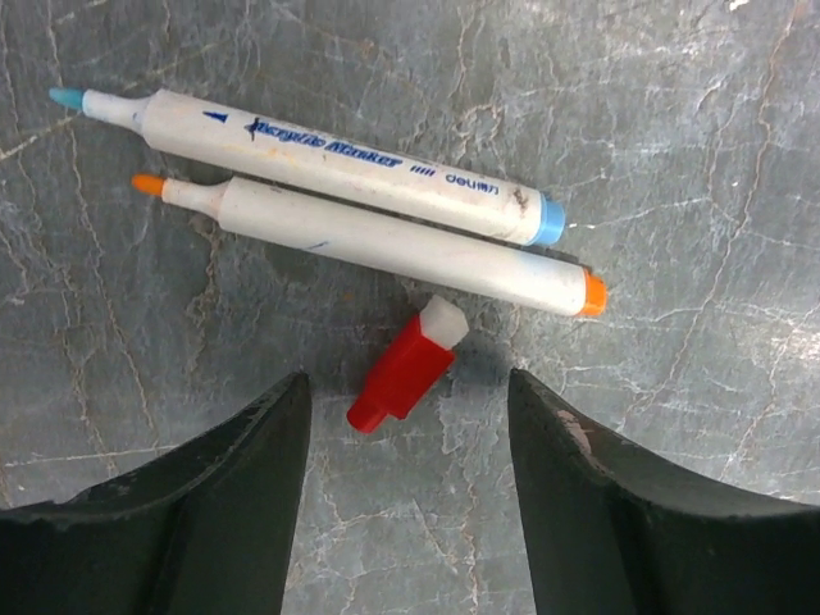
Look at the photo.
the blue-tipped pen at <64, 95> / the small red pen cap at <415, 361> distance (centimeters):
9
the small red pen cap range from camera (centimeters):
14
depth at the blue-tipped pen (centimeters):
11
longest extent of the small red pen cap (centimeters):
4
